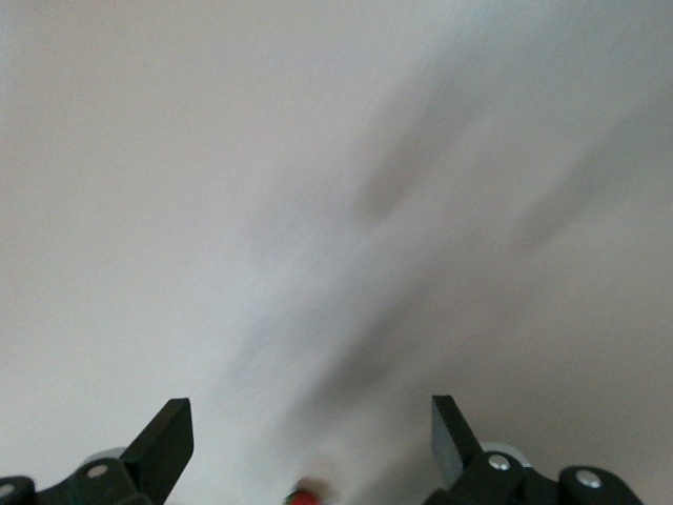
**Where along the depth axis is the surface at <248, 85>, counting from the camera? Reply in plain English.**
It's 22.3 cm away.

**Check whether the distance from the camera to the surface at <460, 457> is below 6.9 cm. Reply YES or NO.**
NO

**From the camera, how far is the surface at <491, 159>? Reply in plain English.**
20.8 cm or so.

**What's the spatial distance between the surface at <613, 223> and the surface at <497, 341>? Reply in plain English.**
Roughly 9.0 cm.

